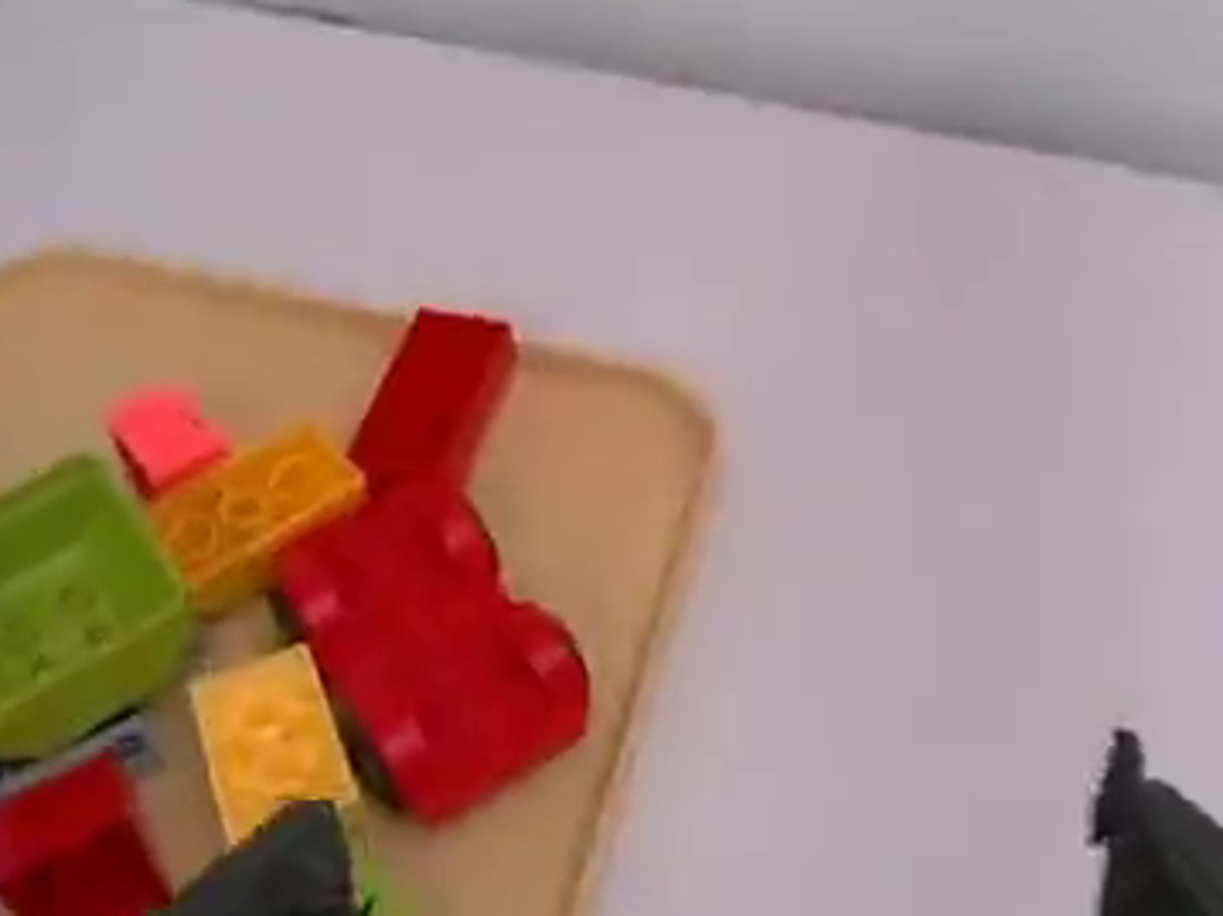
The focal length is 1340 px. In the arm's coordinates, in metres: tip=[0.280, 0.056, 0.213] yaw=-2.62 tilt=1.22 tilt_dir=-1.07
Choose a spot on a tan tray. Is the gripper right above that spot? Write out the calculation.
Tan tray: pixel (611, 485)
Where the gripper would land: below the picture
Error right in the picture: about -0.027 m
Error up in the picture: about 0.228 m
Picture right, in the arm's axes = (cos(yaw), sin(yaw)) = (cos(-2.62), sin(-2.62)) = (-0.867, -0.498)
Picture up, in the arm's axes = (-sin(yaw), cos(yaw)) = (0.498, -0.867)
Move = error right * picture right + error up * picture up = -0.027 * (-0.867, -0.498) + 0.228 * (0.498, -0.867) = (0.137, -0.184) m
Target = tip + move = (0.280, 0.056) + (0.137, -0.184) = (0.417, -0.128) m
Distance to move = sqrt(0.137^2 + (-0.184)^2) = 0.229 m
Lined up (within 0.02 m)? 0.229 >= 0.02, so no
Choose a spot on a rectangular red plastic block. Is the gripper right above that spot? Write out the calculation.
Rectangular red plastic block: pixel (441, 400)
Where the gripper would land: below the picture
Error right in the picture: about -0.081 m
Error up in the picture: about 0.243 m
Picture right, in the arm's axes = (cos(yaw), sin(yaw)) = (cos(-2.62), sin(-2.62)) = (-0.867, -0.498)
Picture up, in the arm's axes = (-sin(yaw), cos(yaw)) = (0.498, -0.867)
Move = error right * picture right + error up * picture up = -0.081 * (-0.867, -0.498) + 0.243 * (0.498, -0.867) = (0.191, -0.170) m
Target = tip + move = (0.280, 0.056) + (0.191, -0.170) = (0.471, -0.114) m
Distance to move = sqrt(0.191^2 + (-0.170)^2) = 0.256 m
Lined up (within 0.02 m)? 0.256 >= 0.02, so no
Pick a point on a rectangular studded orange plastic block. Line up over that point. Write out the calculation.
Rectangular studded orange plastic block: pixel (253, 522)
Where the gripper would land: below the picture
Error right in the picture: about -0.128 m
Error up in the picture: about 0.195 m
Picture right, in the arm's axes = (cos(yaw), sin(yaw)) = (cos(-2.62), sin(-2.62)) = (-0.867, -0.498)
Picture up, in the arm's axes = (-sin(yaw), cos(yaw)) = (0.498, -0.867)
Move = error right * picture right + error up * picture up = -0.128 * (-0.867, -0.498) + 0.195 * (0.498, -0.867) = (0.208, -0.105) m
Target = tip + move = (0.280, 0.056) + (0.208, -0.105) = (0.488, -0.049) m
Distance to move = sqrt(0.208^2 + (-0.105)^2) = 0.233 m
Lined up before the move (within 0.02 m)? 0.233 >= 0.02, so no
